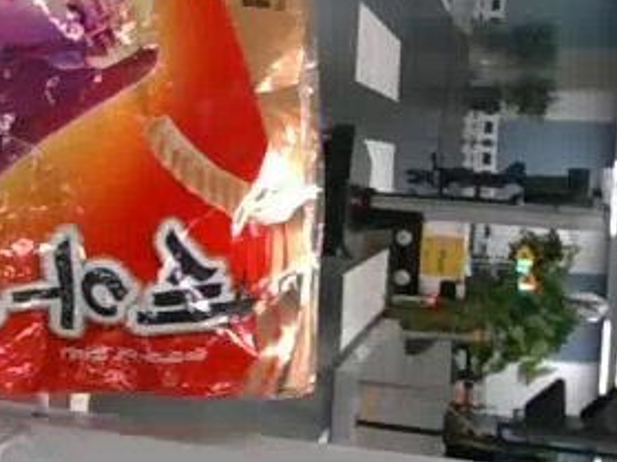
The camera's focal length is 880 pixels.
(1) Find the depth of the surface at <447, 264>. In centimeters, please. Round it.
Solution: approximately 640 cm
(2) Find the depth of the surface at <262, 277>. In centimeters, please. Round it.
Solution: approximately 23 cm
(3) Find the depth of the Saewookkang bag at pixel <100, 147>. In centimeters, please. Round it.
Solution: approximately 20 cm
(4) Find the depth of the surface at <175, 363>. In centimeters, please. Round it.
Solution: approximately 23 cm
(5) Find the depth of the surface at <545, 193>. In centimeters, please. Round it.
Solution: approximately 409 cm
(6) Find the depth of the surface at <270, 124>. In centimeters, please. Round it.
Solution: approximately 23 cm
